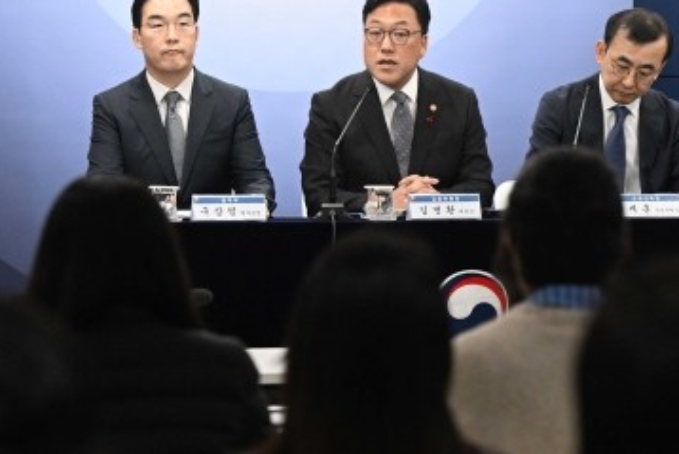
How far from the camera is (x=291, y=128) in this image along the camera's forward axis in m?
12.5

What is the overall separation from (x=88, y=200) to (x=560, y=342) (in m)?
0.66

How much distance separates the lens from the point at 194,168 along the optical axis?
431 inches

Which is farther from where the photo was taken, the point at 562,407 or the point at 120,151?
the point at 120,151

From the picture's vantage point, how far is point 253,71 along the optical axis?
41.0 feet

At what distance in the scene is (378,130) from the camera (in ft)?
35.7

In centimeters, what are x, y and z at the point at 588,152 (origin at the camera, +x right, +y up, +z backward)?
(37, 11, -507)

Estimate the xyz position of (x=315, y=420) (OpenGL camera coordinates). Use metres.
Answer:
(-0.02, -0.19, -3.30)

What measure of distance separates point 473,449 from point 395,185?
290 inches

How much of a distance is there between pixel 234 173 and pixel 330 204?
46.1 inches

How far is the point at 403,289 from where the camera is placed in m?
3.34

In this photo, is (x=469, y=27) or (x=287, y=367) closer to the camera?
(x=287, y=367)

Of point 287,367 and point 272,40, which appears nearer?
point 287,367

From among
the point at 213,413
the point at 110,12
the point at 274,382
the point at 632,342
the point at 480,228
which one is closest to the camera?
the point at 632,342

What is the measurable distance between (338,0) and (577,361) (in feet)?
33.1

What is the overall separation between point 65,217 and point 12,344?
2.57m

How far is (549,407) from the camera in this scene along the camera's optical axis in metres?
4.58

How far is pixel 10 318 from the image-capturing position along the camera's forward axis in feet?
6.70

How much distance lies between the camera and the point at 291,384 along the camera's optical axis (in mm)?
3419

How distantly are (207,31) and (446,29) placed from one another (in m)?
0.87

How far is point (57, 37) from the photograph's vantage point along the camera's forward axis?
12340 millimetres

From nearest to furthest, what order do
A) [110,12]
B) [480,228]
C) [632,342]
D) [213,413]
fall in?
1. [632,342]
2. [213,413]
3. [480,228]
4. [110,12]

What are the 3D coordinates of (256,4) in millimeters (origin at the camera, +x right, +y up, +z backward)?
(-299, 803, -12462)
